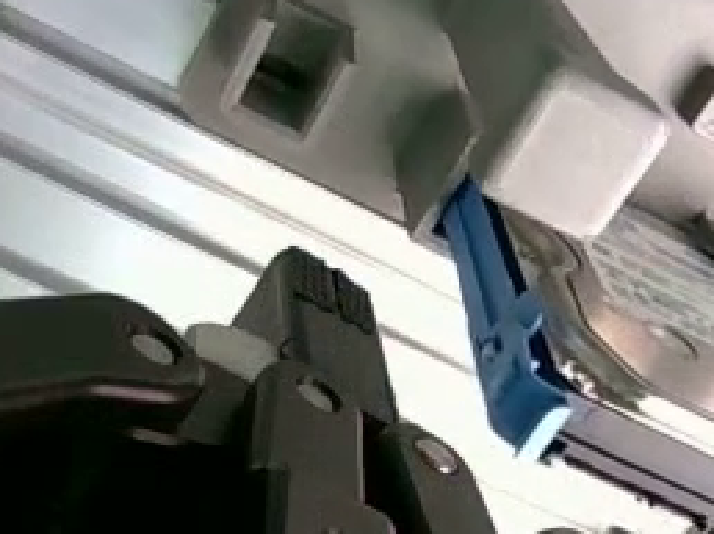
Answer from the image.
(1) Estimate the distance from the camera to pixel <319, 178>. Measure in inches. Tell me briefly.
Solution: Depth: 14.7in.
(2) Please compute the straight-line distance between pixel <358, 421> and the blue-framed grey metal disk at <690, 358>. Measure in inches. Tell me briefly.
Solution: About 6.5in, straight-line.
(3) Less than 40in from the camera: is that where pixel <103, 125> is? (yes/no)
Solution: Yes
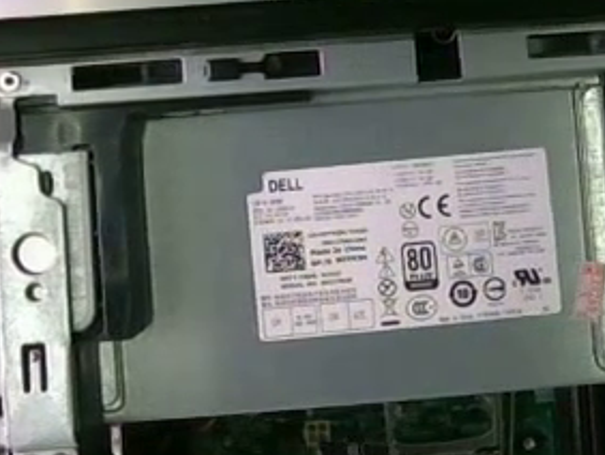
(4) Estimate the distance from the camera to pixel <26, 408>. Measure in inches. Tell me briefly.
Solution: Depth: 8.0in.
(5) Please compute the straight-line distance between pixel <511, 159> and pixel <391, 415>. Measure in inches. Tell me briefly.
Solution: About 6.4in, straight-line.
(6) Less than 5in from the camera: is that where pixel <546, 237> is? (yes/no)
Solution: No
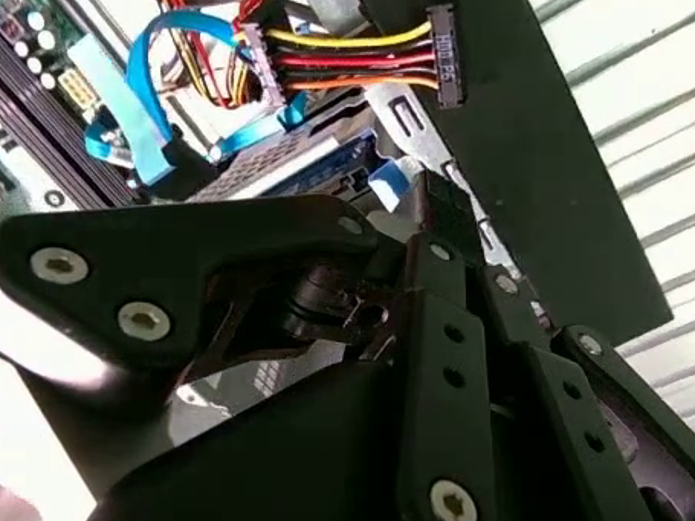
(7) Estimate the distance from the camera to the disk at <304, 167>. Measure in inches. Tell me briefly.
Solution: Depth: 8.0in.
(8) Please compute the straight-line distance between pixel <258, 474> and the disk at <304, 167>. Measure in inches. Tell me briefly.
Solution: About 5.8in, straight-line.
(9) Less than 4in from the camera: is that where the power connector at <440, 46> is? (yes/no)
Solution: No
